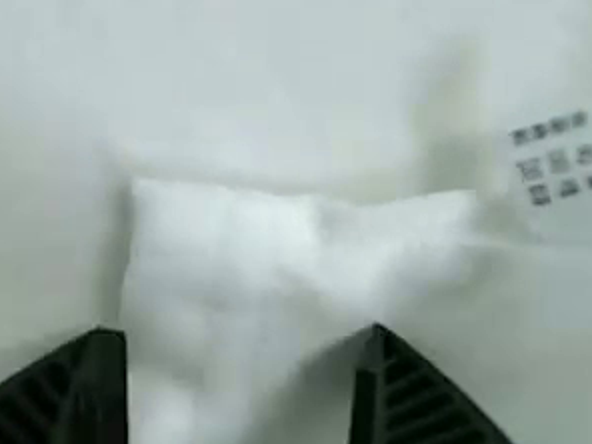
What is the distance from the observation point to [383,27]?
11.6 centimetres

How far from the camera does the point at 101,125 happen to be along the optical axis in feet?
0.378

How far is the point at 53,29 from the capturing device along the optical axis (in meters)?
0.110

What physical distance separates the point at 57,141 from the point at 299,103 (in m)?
0.032

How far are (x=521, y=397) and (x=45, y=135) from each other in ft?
0.256

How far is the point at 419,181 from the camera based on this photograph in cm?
12.3

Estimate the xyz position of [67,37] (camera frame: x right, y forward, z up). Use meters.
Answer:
(-0.029, 0.111, 0.023)

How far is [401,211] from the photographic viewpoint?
0.124 metres

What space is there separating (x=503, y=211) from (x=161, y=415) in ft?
0.184

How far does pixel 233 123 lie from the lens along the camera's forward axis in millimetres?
117

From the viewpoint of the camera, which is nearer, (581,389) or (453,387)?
(453,387)

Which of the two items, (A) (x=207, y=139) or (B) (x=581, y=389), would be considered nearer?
(A) (x=207, y=139)

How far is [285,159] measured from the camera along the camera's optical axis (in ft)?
0.393

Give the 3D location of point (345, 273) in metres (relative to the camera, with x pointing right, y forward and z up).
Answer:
(0.007, 0.125, -0.007)

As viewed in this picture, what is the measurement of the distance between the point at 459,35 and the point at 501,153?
1.7 centimetres

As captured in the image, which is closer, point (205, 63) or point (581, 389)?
point (205, 63)

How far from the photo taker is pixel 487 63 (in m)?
0.119

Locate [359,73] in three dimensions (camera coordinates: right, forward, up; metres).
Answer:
(0.008, 0.117, 0.019)

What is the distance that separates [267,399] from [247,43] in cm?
5.1

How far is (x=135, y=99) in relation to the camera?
0.377 ft
